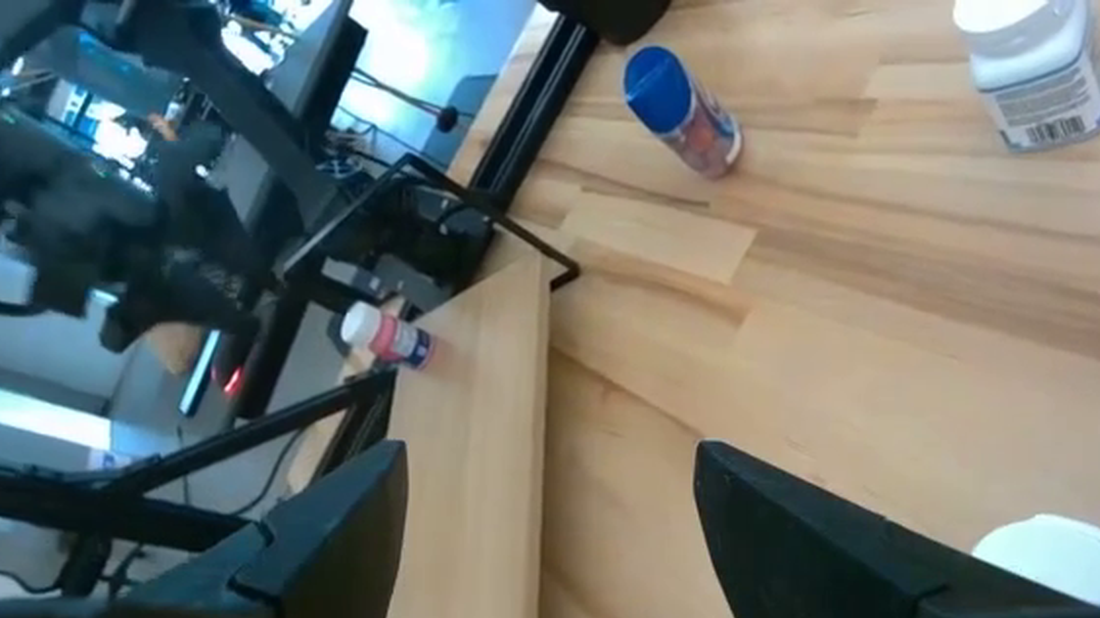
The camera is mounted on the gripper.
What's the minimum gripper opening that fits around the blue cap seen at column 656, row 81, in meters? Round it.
approximately 0.04 m
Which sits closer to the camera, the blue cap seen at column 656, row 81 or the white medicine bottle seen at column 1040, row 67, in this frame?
the white medicine bottle
